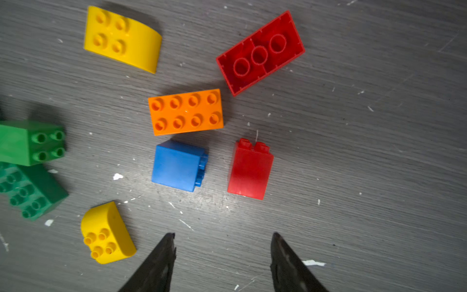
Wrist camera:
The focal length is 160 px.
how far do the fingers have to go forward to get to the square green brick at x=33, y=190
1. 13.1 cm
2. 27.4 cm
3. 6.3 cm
3
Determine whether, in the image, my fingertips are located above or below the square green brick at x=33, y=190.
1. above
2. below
2
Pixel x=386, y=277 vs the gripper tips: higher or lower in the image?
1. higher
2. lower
2
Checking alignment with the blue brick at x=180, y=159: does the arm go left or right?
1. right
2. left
2
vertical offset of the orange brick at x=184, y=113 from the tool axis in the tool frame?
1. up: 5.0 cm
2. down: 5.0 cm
1
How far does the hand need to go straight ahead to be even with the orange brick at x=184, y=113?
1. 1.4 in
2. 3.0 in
2
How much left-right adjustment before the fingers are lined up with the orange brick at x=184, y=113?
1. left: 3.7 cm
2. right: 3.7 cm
1
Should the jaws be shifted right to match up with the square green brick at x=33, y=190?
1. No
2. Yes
1
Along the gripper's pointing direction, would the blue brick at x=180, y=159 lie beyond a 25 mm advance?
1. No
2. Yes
2
